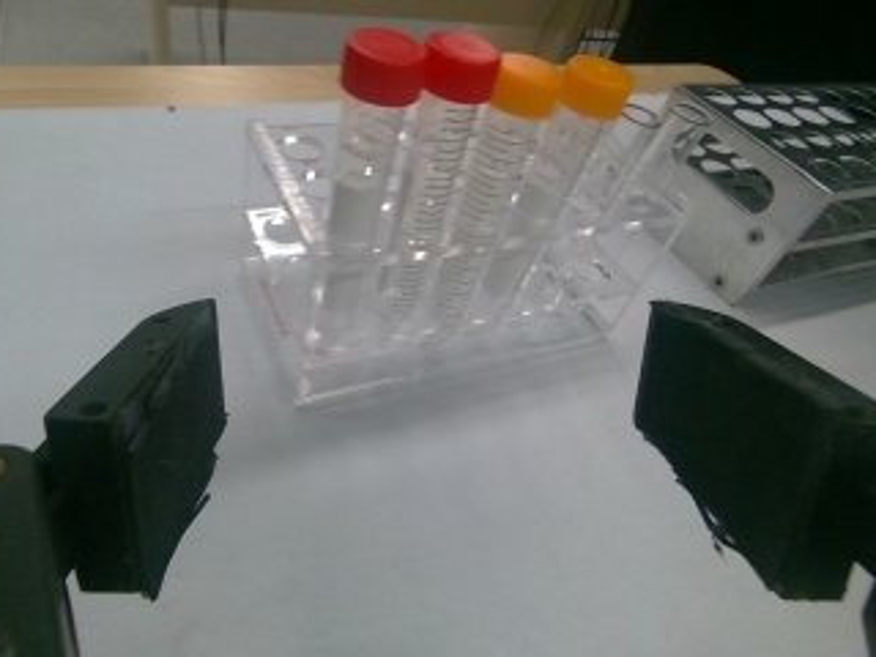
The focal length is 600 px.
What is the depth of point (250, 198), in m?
0.302
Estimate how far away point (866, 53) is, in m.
1.010
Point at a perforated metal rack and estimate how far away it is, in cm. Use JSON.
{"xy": [819, 182], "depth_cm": 26.5}
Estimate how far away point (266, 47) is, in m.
2.137
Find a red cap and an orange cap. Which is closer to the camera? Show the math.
Red cap: at (384, 58), depth ≈ 13.9 cm
Orange cap: at (529, 83), depth ≈ 16.2 cm
Depths: 13.9 < 16.2
Closer to the camera: red cap
